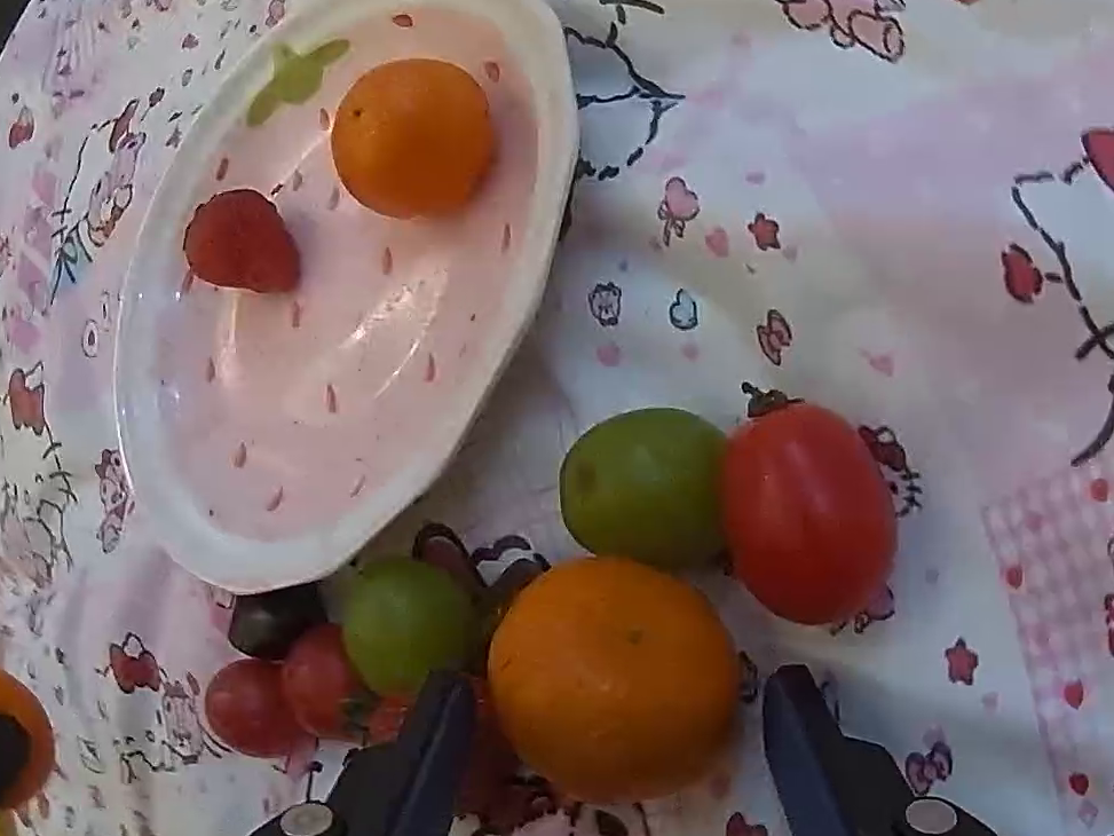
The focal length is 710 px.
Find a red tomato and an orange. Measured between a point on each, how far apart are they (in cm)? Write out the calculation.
Red tomato: pixel (811, 526), depth ≈ 10.4 cm
Orange: pixel (614, 665), depth ≈ 10.9 cm
Gap in the image plane ≈ 3.7 cm
Depth gap = 10.9 − 10.4 = 0.5 cm
Distance = √(gap in the image plane² + depth gap²) = √(3.7² + 0.5²) = 3.7 cm
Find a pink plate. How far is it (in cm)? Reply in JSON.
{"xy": [290, 423], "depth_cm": 20.1}
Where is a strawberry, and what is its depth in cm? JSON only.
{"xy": [238, 242], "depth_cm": 18.9}
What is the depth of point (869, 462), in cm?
10.5
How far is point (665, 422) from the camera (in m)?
0.12
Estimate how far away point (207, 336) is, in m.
0.22
